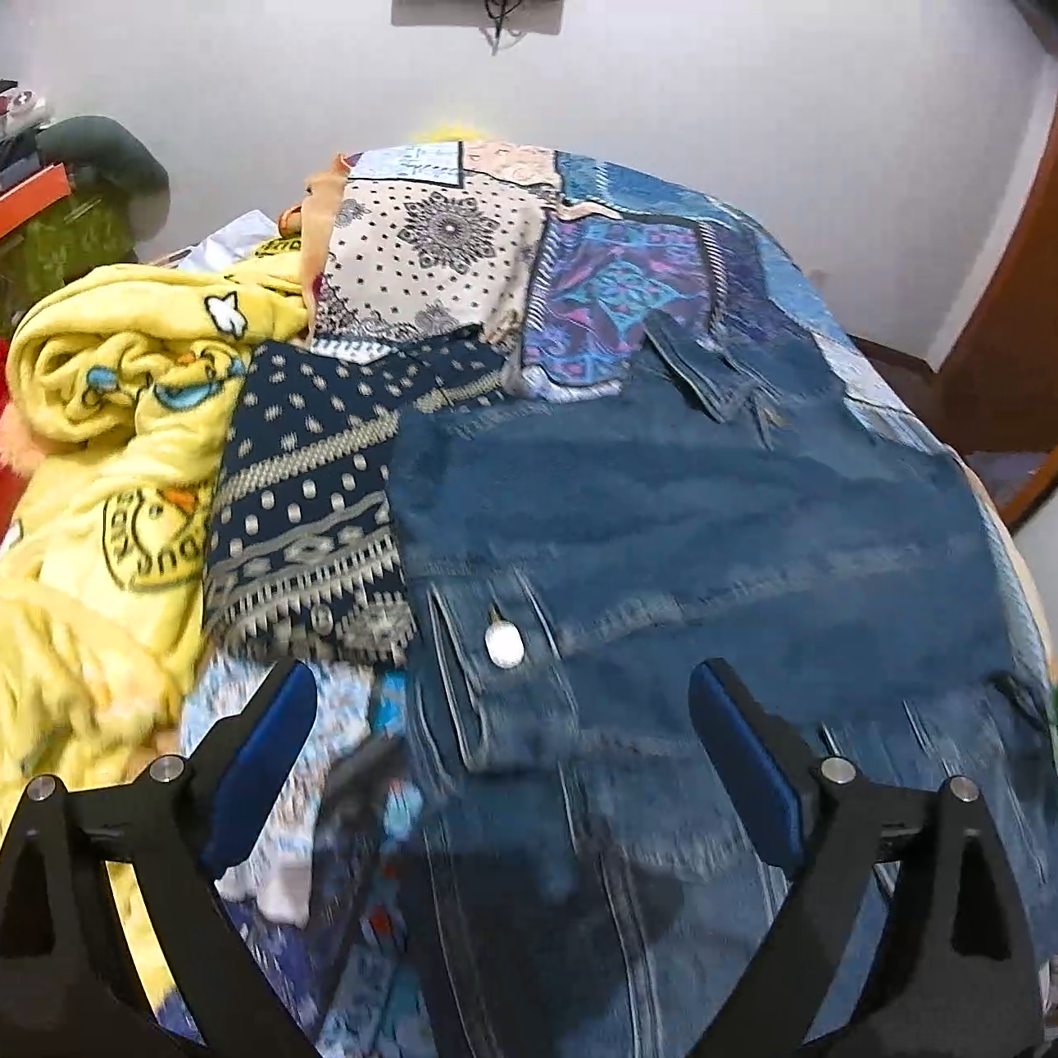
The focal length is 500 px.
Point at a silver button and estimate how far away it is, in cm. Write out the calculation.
Pixel: (502, 642)
Edges: (496, 620), (512, 667)
Apparent size = √((512 - 496)² + (667 - 620)²) = 50 px
Actual size ≈ 2.3 cm
Distance from the camera = focal length · actual size / apparent size = 500 · 2.3 / 50 = 23.0 cm
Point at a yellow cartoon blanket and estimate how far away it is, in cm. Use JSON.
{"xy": [116, 492], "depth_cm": 25.8}
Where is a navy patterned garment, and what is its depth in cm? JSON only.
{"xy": [313, 492], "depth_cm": 28.4}
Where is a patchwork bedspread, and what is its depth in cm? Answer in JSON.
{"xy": [633, 269], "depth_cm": 46.1}
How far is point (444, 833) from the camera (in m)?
0.190
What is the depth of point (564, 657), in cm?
22.6
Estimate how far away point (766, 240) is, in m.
0.594
